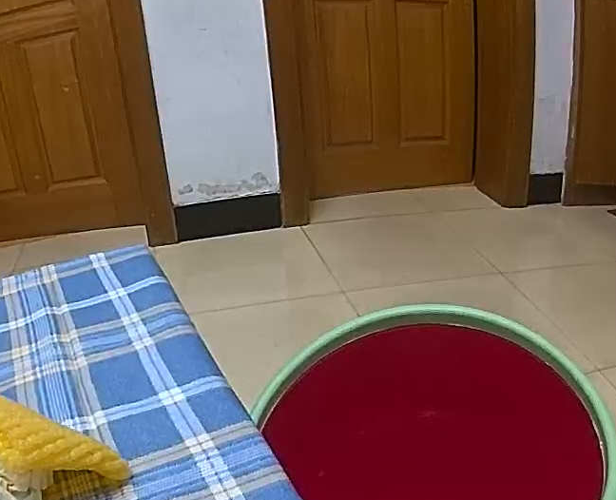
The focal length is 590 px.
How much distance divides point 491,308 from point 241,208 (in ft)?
2.84

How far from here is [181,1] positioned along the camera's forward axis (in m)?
1.62

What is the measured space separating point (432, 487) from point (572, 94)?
6.576 feet

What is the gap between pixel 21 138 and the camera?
189.5 centimetres

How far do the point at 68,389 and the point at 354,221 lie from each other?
1730 mm

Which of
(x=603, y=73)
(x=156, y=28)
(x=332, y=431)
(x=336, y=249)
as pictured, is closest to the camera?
(x=332, y=431)

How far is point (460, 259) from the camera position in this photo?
5.807 feet

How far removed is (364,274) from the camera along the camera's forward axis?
1691 mm

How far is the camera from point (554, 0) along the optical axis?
188.4 centimetres

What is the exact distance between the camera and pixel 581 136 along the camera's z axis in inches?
83.91

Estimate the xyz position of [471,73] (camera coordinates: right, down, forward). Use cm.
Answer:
(66.6, -72.6, 222.9)

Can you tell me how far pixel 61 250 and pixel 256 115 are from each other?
81.7cm

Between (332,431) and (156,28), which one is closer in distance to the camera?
(332,431)

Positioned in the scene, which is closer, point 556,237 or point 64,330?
point 64,330

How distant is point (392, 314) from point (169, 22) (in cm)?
148.7

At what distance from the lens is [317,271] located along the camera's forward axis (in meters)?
1.71

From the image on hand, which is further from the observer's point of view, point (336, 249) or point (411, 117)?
point (411, 117)

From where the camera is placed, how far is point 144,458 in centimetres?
28.0

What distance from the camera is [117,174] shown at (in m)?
1.98

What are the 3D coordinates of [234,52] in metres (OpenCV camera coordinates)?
(-0.201, -0.614, 1.726)

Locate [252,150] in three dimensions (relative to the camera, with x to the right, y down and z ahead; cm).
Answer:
(-17.0, -32.3, 187.1)

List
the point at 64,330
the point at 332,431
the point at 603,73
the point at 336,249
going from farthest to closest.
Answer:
the point at 603,73 > the point at 336,249 > the point at 332,431 > the point at 64,330

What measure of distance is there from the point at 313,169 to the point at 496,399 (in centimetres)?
180.2
